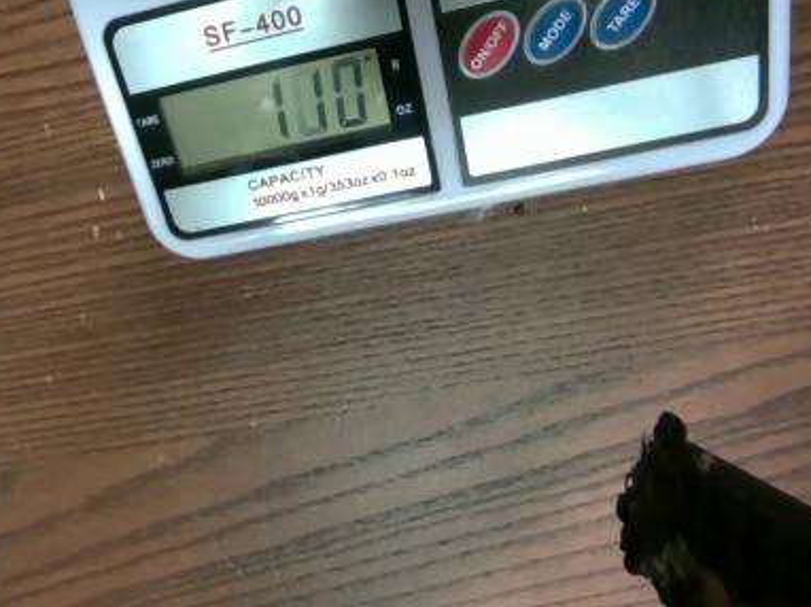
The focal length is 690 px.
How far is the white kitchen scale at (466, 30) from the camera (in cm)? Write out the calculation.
Physical span ~ 15.4 cm
Edges: (90, 59), (788, 36)
Span in pixels = sqrt((788 - 90)**2 + (59 - 36)**2) = 698 px
Depth = focal length * physical span / span in pixels = 690 * 15.4 / 698 = 15.2 cm
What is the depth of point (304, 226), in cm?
17.3
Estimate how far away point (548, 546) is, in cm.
20.8
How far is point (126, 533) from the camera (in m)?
0.223
